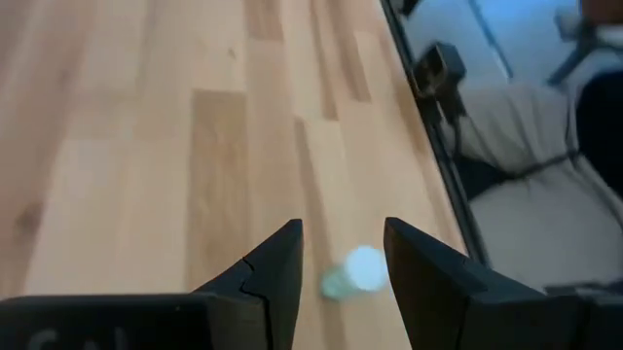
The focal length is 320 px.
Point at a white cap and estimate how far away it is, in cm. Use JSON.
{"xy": [364, 263], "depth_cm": 17.8}
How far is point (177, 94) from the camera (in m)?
0.28
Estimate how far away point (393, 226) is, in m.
0.10
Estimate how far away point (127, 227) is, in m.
0.21
